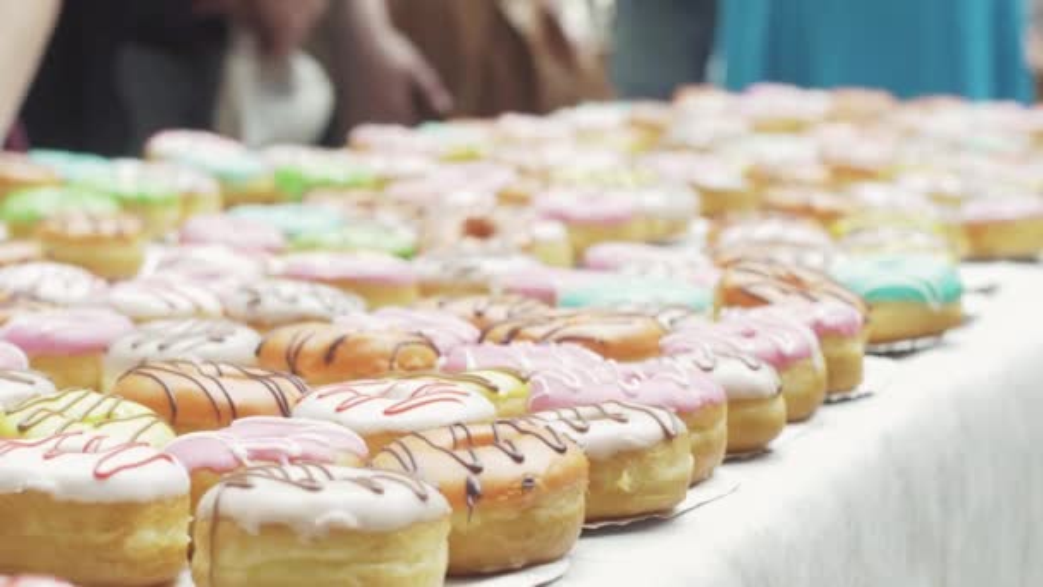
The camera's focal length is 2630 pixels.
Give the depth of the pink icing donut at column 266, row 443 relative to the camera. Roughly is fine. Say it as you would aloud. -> forty-one inches
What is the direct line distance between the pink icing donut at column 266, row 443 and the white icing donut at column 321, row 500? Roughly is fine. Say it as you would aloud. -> four inches
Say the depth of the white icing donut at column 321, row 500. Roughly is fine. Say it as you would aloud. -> thirty-eight inches
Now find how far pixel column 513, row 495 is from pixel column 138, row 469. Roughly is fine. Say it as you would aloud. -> six inches
